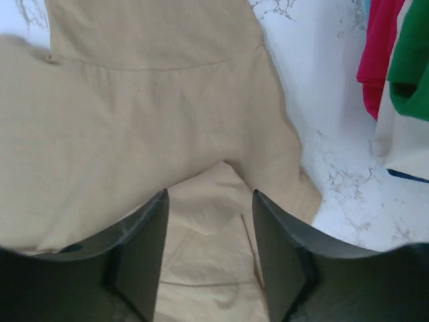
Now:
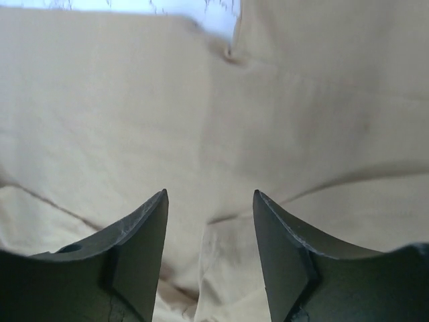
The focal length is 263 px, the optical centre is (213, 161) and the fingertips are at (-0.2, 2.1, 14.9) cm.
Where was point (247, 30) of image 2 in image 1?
[58, 41]
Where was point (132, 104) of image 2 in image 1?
out of view
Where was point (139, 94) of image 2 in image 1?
out of view
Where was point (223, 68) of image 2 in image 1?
[47, 68]
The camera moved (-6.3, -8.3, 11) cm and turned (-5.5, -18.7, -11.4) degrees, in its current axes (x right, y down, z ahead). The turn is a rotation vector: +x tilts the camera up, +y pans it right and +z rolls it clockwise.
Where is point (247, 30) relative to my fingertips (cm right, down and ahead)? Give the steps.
Same point in image 1: (58, 41)
Lens distortion: small
Without the rotation = (58, 41) rotated by (5.5, 18.7, 11.4) degrees = (179, 6)
Parallax in x = 179 − 247 = -68 px
Pixels from centre = 179 − 213 = -34 px
Depth = (focal length × move right − pixels from centre × move ahead) ÷ parallax = (263 × (-6.3) − (-34) × 11) ÷ (-68) = (-1656.9 − (-374)) ÷ (-68) = -1282.9 ÷ (-68) = 18.9 cm
Right of the camera = (x − centre x) × depth ÷ focal length = (247 − 213) × 18.9 ÷ 263 = 2.4 cm
Down from the camera = (y − centre y) × depth ÷ focal length = (30 − 161) × 18.9 ÷ 263 = -9.4 cm
From the fingertips = (right, down, depth) − fingertips = (2.4, -9.4, 18.9) − (-0.2, 2.1, 14.9) = (2.6, -11.5, 4.0) cm
Is that point where the fingertips would close? no
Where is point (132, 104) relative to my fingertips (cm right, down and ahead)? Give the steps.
Same point in image 1: out of view, so can't triangulate
Depth ≈ 23.8 cm
Right of the camera = (x − centre x) × depth ÷ focal length = (132 − 213) × 23.8 ÷ 263 = -7.3 cm
Down from the camera = (y − centre y) × depth ÷ focal length = (104 − 161) × 23.8 ÷ 263 = -5.2 cm
From the fingertips = (right, down, depth) − fingertips = (-7.3, -5.2, 23.8) − (-0.2, 2.1, 14.9) = (-7.1, -7.3, 8.9) cm
Is that point where the fingertips would close? no
